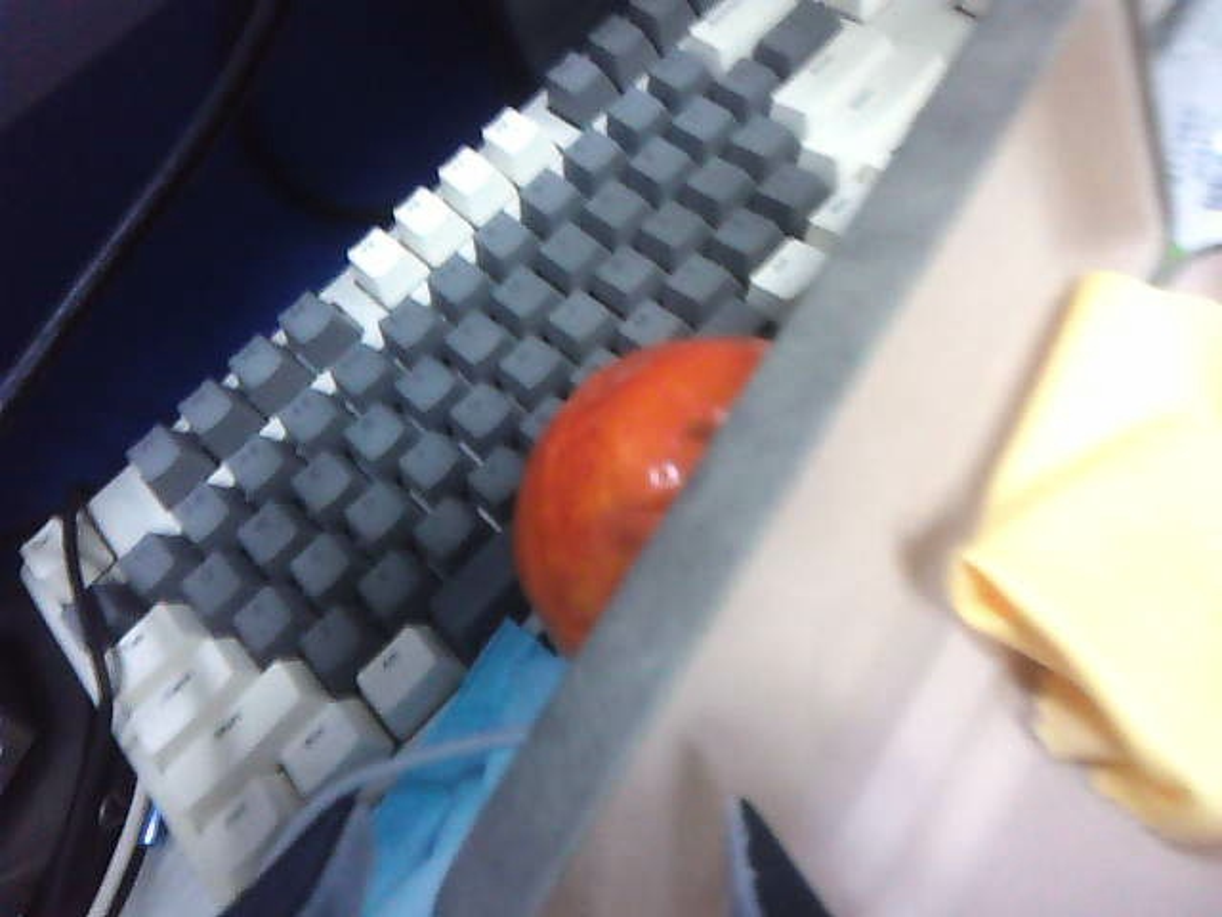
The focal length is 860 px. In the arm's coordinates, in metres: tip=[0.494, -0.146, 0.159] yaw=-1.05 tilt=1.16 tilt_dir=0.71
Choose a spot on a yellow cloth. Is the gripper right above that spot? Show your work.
Yellow cloth: pixel (1089, 568)
Where the gripper would land: (572, 824)
Gap right in the picture: about 0.065 m
Gap up in the picture: about 0.037 m
Picture right, in the arm's axes = (cos(yaw), sin(yaw)) = (cos(-1.05), sin(-1.05)) = (0.498, -0.867)
Picture up, in the arm's axes = (-sin(yaw), cos(yaw)) = (0.867, 0.498)
Move = gap right * picture right + gap up * picture up = 0.065 * (0.498, -0.867) + 0.037 * (0.867, 0.498) = (0.064, -0.038) m
New position = tip + move = (0.494, -0.146) + (0.064, -0.038) = (0.558, -0.184) m
Distance to move = sqrt(0.064^2 + (-0.038)^2) = 0.074 m
Lined up (within 0.02 m)? 0.074 >= 0.02, so no
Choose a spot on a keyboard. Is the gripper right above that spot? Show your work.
Keyboard: pixel (298, 558)
Where the gripper would land: (572, 824)
Gap right in the picture: about -0.113 m
Gap up in the picture: about 0.086 m
Picture right, in the arm's axes = (cos(yaw), sin(yaw)) = (cos(-1.05), sin(-1.05)) = (0.498, -0.867)
Picture up, in the arm's axes = (-sin(yaw), cos(yaw)) = (0.867, 0.498)
Move = gap right * picture right + gap up * picture up = -0.113 * (0.498, -0.867) + 0.086 * (0.867, 0.498) = (0.018, 0.141) m
New position = tip + move = (0.494, -0.146) + (0.018, 0.141) = (0.512, -0.005) m
Distance to move = sqrt(0.018^2 + 0.141^2) = 0.142 m
Lined up (within 0.02 m)? 0.142 >= 0.02, so no
